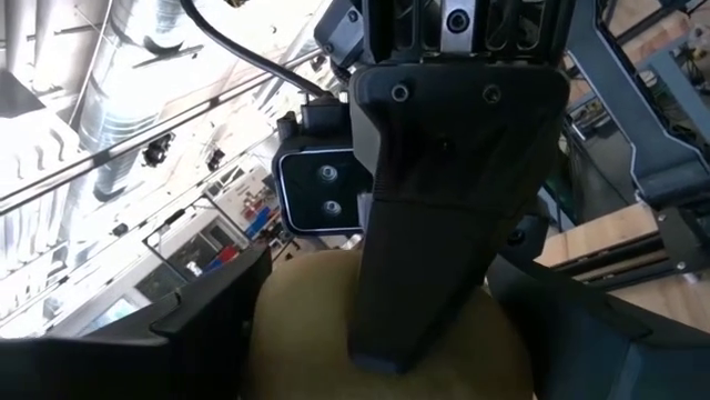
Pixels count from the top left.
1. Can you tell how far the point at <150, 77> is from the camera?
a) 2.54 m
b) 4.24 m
a
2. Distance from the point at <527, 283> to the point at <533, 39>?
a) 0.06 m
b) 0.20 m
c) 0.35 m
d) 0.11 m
a
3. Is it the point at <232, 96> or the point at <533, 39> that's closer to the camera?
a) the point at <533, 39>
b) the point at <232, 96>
a
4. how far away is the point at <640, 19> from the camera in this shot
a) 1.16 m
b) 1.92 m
a
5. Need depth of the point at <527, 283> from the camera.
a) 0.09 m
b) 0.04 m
a
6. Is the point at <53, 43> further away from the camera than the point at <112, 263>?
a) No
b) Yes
a
